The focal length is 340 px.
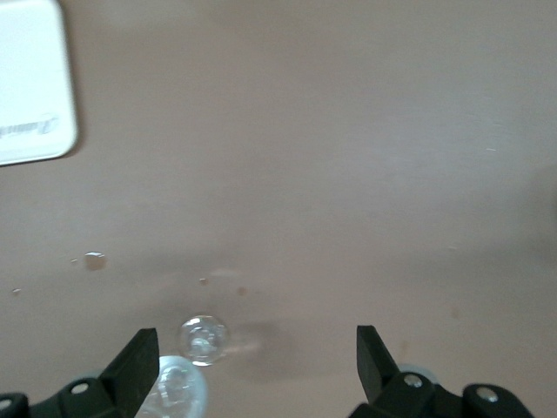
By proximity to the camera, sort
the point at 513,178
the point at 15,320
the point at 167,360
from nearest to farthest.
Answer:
the point at 167,360, the point at 513,178, the point at 15,320

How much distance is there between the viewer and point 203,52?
0.444m

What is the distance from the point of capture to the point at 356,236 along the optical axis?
0.442 m

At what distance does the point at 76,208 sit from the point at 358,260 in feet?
1.274

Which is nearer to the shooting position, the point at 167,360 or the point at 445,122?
the point at 167,360

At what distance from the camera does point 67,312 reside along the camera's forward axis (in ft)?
1.519

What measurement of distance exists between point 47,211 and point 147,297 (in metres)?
0.183

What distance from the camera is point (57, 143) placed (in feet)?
1.487

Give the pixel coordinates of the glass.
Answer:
(198, 345)

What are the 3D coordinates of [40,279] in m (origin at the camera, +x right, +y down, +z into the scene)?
(-0.333, 0.097, 0.463)

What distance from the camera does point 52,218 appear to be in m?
0.460

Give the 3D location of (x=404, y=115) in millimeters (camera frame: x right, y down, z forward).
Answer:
(160, -123, 435)

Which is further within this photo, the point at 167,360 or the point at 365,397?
the point at 365,397

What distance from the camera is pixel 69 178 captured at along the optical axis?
1.499ft

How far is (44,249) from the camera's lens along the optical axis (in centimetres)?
46.2

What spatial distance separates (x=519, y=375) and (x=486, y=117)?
340mm

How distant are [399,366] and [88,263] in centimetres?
44.3

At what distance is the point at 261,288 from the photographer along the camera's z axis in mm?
450
